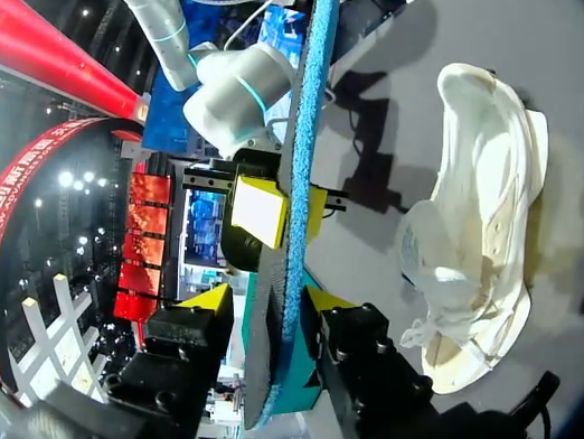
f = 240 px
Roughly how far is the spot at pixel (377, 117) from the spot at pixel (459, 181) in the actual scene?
28.3cm

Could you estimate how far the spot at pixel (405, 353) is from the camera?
26.3cm

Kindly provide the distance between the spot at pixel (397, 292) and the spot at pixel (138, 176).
666.6cm

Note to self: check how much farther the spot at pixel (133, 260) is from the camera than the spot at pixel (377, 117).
503.7cm

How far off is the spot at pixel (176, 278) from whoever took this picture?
587.4cm

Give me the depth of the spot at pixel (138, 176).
529.9cm

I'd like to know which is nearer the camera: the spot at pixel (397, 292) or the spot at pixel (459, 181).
the spot at pixel (459, 181)

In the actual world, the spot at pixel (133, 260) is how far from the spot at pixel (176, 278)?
132.9cm

